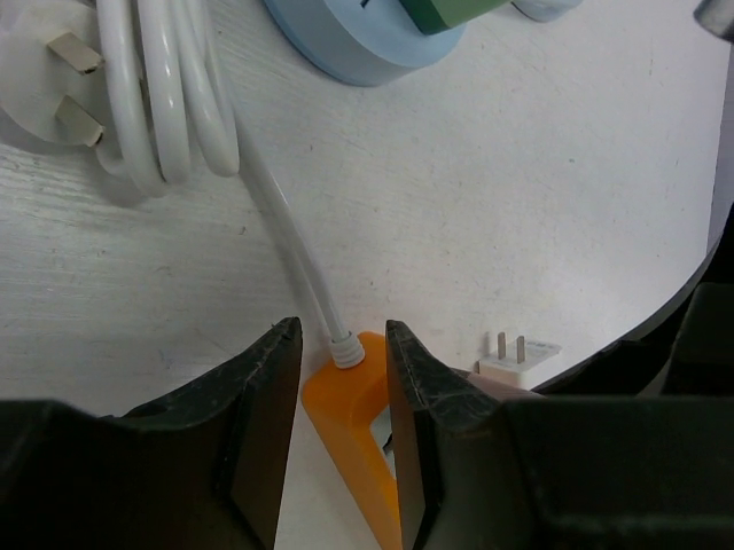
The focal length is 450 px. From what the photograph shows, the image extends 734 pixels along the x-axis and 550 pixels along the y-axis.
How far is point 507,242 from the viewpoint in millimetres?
286

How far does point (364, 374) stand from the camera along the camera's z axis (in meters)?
0.18

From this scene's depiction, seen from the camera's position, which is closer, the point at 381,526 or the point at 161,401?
the point at 161,401

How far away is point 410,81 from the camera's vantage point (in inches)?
8.63

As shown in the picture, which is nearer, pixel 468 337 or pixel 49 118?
pixel 49 118

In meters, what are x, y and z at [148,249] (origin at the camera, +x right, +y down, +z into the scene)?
(-0.069, -0.010, 0.148)

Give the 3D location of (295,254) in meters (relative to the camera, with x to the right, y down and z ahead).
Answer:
(-0.026, -0.010, 0.185)

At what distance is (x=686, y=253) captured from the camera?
1.762ft

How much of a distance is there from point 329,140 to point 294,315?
0.248 feet

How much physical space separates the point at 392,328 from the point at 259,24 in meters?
0.12

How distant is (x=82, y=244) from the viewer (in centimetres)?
13.6

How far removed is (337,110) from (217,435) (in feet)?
0.52

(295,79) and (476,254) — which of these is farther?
(476,254)

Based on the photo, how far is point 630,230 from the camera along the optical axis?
16.42 inches

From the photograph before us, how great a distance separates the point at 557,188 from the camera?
0.32 meters

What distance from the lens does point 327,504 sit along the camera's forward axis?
0.679 feet

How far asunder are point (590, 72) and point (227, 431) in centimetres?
37.9
